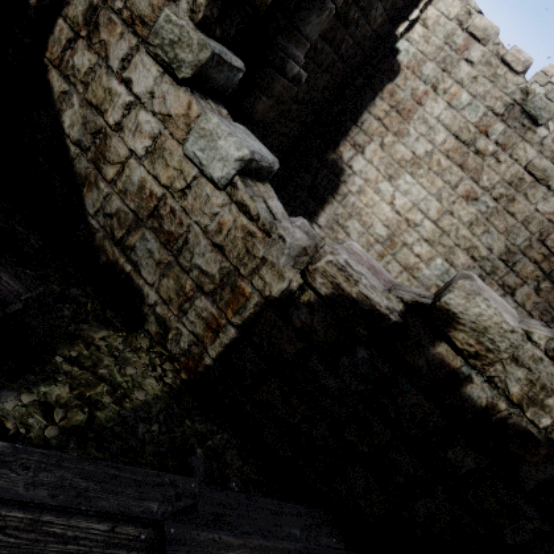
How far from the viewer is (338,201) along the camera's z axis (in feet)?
43.5

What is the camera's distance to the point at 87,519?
2662 mm

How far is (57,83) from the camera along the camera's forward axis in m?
5.03

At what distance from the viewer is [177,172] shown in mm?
4508

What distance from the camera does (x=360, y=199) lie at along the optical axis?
42.6 feet

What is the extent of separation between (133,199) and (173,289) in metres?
1.12

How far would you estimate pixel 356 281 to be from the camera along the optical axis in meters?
3.86

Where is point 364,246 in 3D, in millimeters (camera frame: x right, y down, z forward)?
(2617, -909, 13083)

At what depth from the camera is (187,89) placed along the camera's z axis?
435 centimetres

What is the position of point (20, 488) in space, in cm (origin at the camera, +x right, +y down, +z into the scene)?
(-164, 135, 252)

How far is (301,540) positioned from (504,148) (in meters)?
11.1

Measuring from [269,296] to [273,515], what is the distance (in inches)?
80.2

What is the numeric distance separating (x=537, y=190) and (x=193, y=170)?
10.2 meters

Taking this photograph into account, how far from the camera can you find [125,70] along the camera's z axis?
4629 millimetres

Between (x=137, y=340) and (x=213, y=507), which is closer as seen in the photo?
(x=213, y=507)

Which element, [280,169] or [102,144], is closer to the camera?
[102,144]

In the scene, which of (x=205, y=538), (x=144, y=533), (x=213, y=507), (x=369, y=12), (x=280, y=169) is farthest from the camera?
(x=280, y=169)

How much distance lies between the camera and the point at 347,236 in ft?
43.5

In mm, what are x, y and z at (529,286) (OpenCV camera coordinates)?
(6621, 295, 11600)

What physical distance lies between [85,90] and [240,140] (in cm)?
212

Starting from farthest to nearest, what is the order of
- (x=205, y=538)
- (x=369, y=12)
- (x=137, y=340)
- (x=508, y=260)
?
(x=508, y=260), (x=369, y=12), (x=137, y=340), (x=205, y=538)

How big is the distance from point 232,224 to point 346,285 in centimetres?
131
